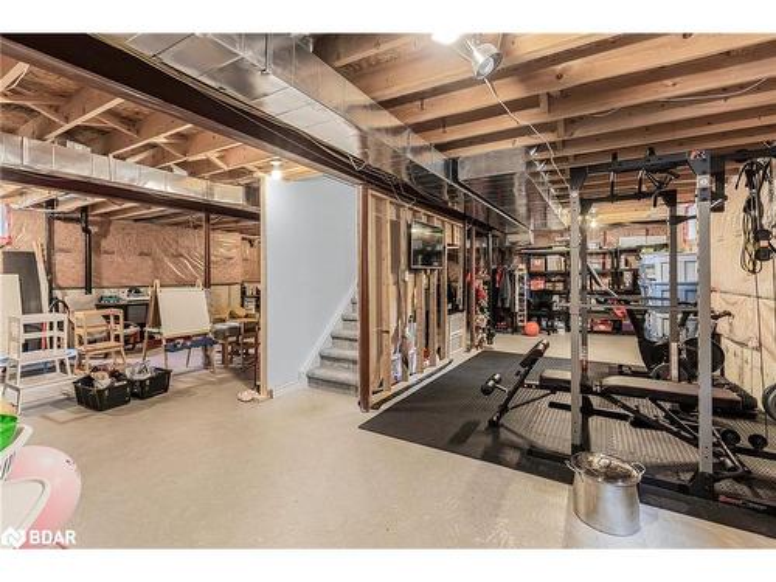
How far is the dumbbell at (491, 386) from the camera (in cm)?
333.7
